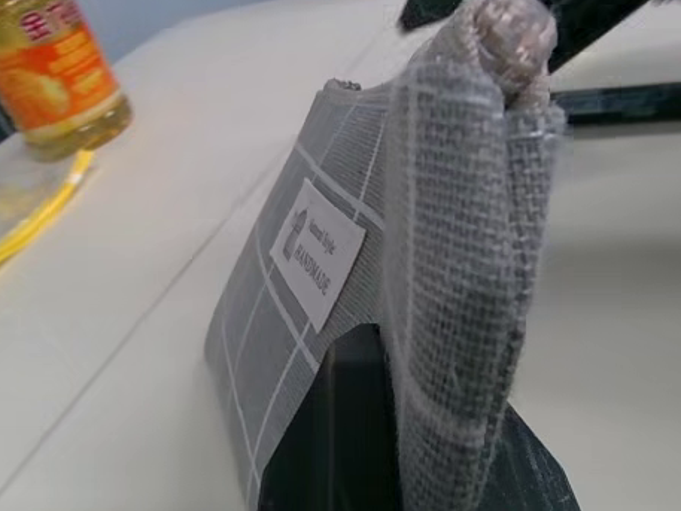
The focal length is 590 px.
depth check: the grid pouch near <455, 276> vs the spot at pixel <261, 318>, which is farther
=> spot at pixel <261, 318>
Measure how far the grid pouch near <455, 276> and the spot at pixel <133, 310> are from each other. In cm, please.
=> 27.0
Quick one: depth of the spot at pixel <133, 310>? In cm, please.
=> 29.9
